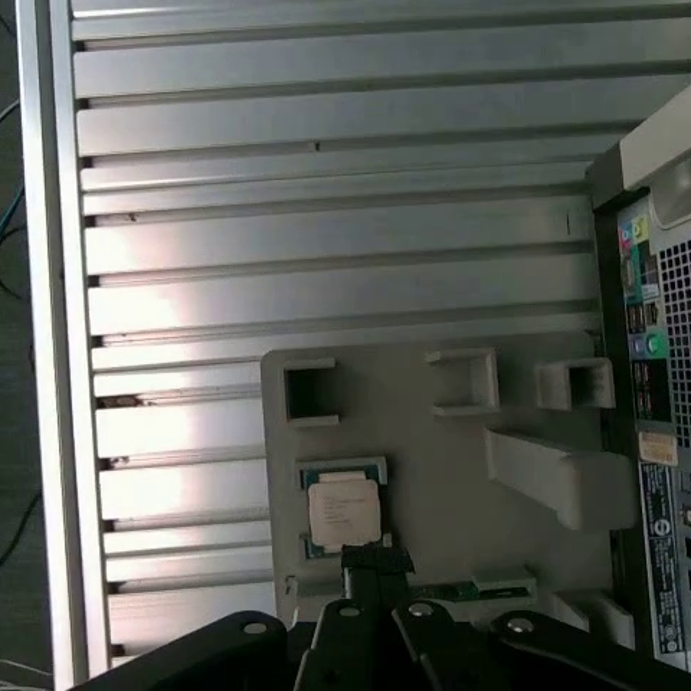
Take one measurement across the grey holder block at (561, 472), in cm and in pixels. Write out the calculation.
Real size ≈ 2.9 cm
Edge pixels: (554, 511), (566, 446)
Size in pixels = √((566 − 554)² + (511 − 446)²) = 66 px
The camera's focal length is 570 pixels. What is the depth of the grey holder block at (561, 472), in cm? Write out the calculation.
Distance = focal length × real size ÷ size in pixels = 570 × 2.9 ÷ 66 = 25.0 cm
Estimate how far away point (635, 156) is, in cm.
31.0
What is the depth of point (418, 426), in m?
0.365
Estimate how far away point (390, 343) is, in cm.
36.8
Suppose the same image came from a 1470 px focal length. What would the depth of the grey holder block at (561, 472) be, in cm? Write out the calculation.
Distance = focal length × real size ÷ size in pixels = 1470 × 2.9 ÷ 66 = 64.6 cm
